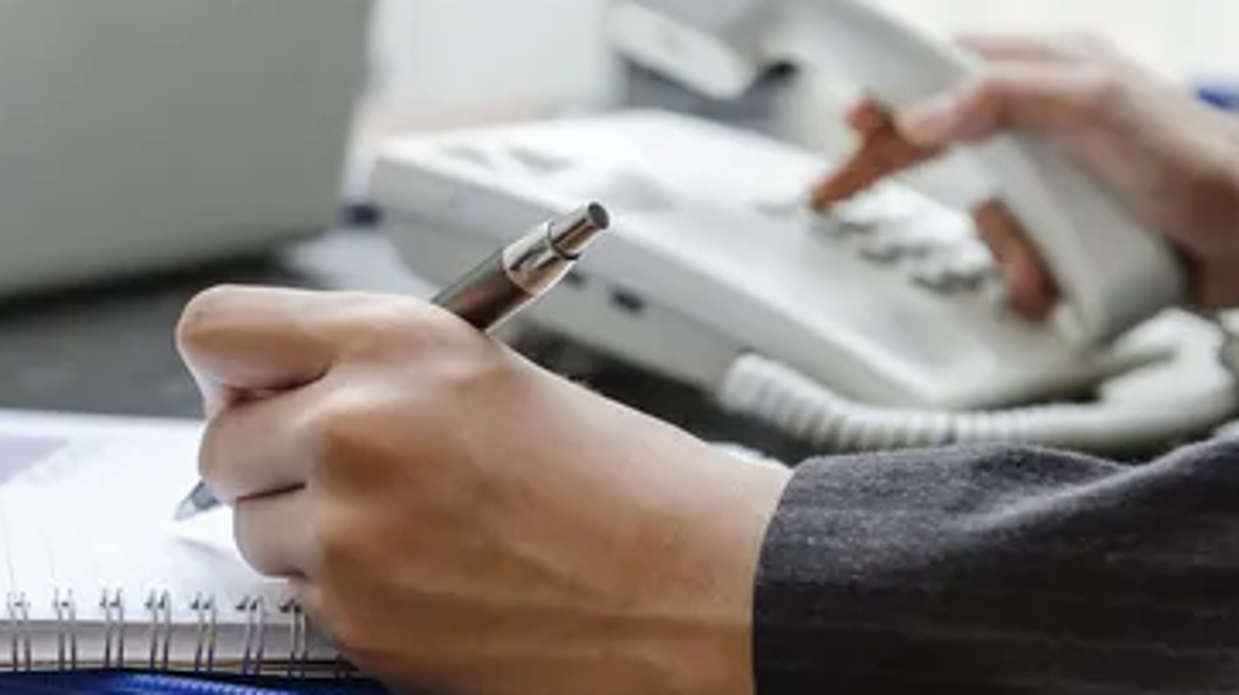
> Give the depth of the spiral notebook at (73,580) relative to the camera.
Roughly 71.7 cm
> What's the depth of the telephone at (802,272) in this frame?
Roughly 97.6 cm
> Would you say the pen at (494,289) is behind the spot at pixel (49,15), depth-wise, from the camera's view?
Nope
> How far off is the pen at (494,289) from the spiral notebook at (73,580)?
Roughly 9.8 cm
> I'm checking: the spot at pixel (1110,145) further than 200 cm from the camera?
Nope
